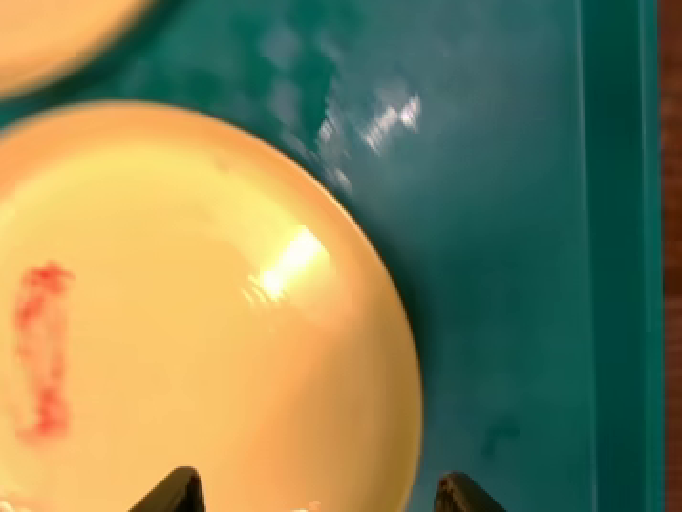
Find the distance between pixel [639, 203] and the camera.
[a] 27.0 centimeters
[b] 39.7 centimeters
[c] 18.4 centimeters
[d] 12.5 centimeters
c
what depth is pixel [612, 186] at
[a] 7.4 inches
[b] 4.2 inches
a
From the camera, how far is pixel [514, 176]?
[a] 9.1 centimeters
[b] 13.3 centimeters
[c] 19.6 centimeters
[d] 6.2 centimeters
c
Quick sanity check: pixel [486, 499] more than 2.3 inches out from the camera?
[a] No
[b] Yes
b
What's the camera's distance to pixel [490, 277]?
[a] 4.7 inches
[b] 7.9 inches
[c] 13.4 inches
b
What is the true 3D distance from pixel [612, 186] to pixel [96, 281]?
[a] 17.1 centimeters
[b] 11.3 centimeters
a
